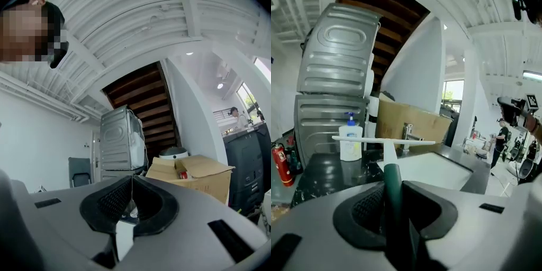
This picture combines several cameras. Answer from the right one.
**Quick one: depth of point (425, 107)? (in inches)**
46.0 inches

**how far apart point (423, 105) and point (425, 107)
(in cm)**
4.7 centimetres

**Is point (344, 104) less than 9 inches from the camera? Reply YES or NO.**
NO

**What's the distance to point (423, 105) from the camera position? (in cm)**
119.8 centimetres

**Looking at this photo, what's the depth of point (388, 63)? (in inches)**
61.6 inches

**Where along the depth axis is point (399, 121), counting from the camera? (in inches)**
24.1 inches

